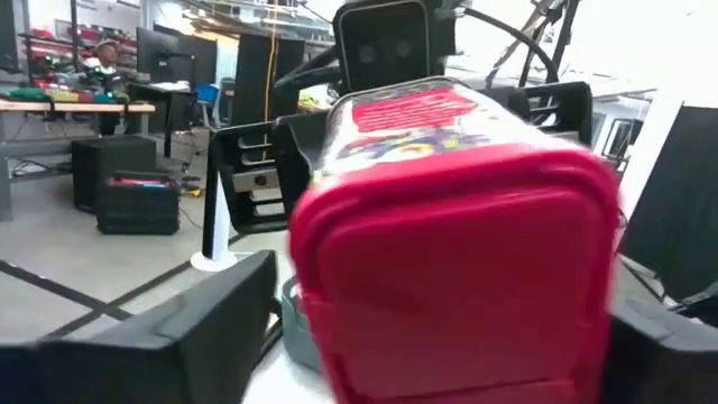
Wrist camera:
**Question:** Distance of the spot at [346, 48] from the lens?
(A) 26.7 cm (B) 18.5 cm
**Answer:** (B)

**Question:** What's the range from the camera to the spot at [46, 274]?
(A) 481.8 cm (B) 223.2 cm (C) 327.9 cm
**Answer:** (B)

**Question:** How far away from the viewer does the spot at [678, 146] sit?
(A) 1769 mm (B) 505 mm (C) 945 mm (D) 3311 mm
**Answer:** (D)

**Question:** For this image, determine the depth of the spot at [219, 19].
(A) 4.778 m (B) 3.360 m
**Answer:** (A)

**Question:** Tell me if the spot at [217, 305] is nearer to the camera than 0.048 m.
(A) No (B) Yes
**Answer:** (A)

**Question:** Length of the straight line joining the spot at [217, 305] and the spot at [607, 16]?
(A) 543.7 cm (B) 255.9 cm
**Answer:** (A)

